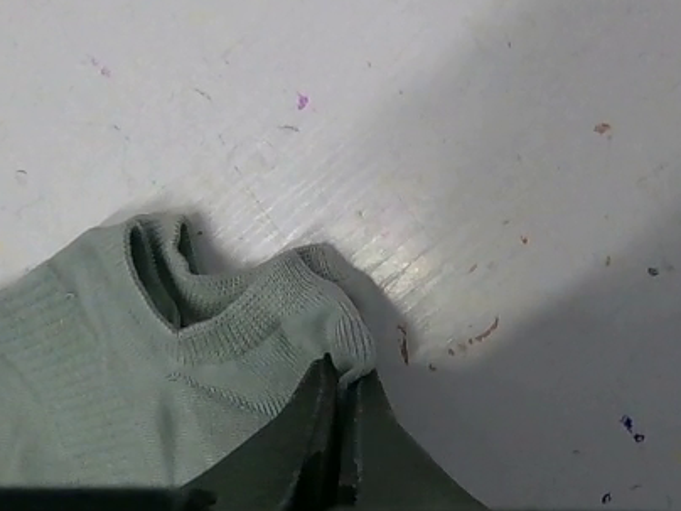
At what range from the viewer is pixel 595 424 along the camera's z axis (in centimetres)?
13.7

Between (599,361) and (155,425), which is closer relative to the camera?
(599,361)

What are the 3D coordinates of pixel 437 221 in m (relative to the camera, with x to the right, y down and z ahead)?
(0.022, -0.007, 0.148)

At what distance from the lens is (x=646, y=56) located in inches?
5.28

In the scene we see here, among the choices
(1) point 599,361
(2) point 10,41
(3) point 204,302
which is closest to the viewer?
(1) point 599,361

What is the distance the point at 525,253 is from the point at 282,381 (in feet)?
0.21

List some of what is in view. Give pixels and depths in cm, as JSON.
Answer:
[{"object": "small plain grey ankle sock", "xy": [91, 380], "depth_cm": 17.1}]

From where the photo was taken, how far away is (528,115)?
0.14 m

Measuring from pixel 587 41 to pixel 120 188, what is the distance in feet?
0.38

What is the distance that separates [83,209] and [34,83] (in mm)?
37

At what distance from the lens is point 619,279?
0.444ft

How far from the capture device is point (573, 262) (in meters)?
0.14

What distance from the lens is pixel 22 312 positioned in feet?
0.57

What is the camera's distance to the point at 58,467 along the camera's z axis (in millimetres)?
178

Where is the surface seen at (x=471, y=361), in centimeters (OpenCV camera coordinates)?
(2.9, 2.4, 14.5)

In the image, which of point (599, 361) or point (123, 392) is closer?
point (599, 361)

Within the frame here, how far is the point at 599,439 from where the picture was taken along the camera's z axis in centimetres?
13.6

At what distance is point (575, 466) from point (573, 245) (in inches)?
1.89
